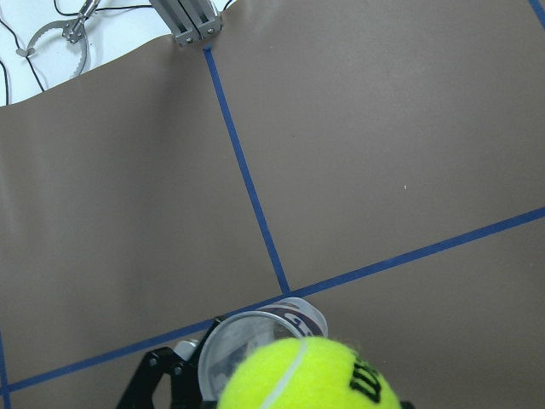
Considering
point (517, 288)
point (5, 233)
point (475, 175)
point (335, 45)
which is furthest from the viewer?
point (5, 233)

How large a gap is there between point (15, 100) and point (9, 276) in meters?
0.37

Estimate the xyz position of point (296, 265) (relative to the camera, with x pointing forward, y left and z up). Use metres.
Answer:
(0.468, -0.029, -0.074)

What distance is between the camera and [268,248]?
479 millimetres

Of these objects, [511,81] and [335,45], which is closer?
[511,81]

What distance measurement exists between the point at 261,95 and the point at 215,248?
208mm

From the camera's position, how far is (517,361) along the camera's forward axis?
40.3cm

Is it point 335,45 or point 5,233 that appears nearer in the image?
point 335,45

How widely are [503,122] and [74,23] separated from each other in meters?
0.72

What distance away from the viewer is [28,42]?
756 millimetres

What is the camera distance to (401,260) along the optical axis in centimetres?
44.5

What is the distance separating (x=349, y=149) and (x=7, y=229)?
0.49m

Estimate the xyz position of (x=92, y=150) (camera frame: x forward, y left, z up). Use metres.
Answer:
(0.558, 0.256, 0.075)

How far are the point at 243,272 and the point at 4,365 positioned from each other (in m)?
0.35

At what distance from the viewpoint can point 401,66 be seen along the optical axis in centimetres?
48.5

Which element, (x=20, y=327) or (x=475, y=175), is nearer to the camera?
(x=475, y=175)

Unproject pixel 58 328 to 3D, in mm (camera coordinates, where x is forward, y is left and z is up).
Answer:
(519, 284, -166)

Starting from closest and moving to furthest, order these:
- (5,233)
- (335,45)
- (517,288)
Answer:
1. (517,288)
2. (335,45)
3. (5,233)

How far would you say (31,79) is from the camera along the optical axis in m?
0.74

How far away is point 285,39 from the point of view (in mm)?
525

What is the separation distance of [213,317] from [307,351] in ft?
1.21

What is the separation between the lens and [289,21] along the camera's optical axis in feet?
1.74

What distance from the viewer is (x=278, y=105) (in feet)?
1.68
